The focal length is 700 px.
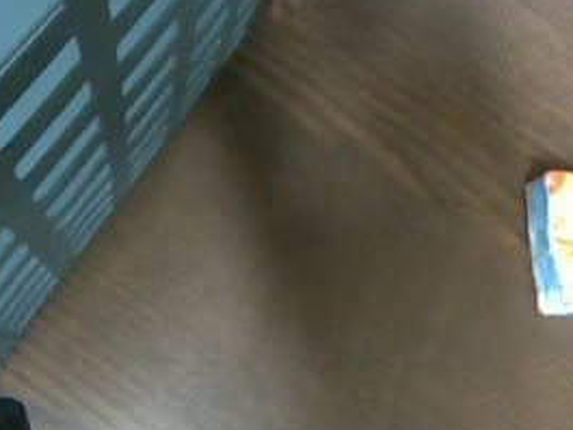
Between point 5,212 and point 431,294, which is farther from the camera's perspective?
point 431,294

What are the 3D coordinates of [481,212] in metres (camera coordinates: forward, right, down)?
(0.374, 0.107, -0.001)

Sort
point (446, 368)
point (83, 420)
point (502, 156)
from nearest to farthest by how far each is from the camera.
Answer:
point (83, 420), point (446, 368), point (502, 156)

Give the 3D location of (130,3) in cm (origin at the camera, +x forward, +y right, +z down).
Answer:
(15.1, -3.2, -4.5)

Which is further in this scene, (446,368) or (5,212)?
(446,368)

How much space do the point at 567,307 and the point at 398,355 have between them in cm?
9.0

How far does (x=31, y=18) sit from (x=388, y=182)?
29.6cm

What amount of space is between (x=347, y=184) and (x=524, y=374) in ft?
0.44

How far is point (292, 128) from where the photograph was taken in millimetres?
375

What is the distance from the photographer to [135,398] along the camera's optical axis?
334 mm

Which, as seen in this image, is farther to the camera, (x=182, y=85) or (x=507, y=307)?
(x=507, y=307)

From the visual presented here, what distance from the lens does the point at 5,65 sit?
0.298ft

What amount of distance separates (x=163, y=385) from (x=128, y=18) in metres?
0.22

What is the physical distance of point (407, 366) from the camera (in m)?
0.35

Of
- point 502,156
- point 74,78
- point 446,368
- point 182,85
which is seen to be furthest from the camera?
point 502,156

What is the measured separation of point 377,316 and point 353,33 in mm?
159

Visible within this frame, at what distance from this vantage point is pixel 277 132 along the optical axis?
1.224 ft

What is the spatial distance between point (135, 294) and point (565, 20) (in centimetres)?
29.6

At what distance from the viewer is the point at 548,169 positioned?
385 millimetres

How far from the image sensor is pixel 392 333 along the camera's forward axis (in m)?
0.35

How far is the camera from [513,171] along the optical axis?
0.38m

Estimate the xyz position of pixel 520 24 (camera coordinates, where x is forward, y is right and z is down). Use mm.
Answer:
(407, 141, -115)

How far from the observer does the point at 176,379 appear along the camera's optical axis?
0.34 metres
